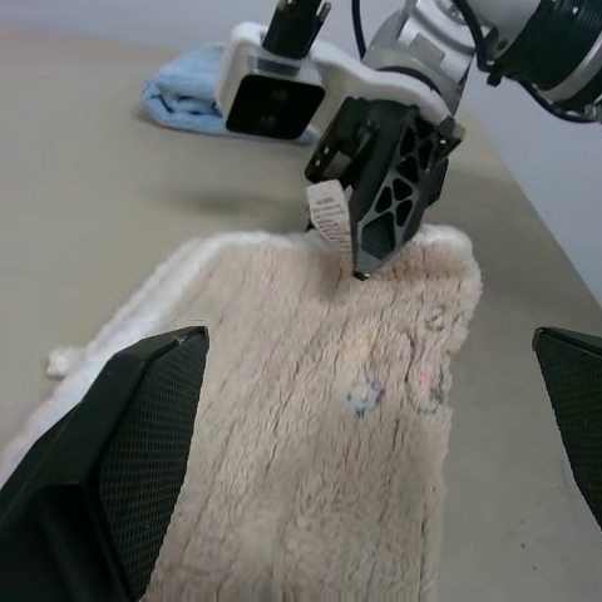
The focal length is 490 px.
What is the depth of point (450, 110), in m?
0.26
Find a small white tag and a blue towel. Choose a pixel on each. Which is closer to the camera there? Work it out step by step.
Small white tag: at (329, 212), depth ≈ 22.8 cm
Blue towel: at (178, 99), depth ≈ 41.6 cm
Compare the depths: 22.8 < 41.6
Closer to the camera: small white tag
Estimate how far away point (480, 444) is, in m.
0.19
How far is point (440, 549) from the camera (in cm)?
15.4
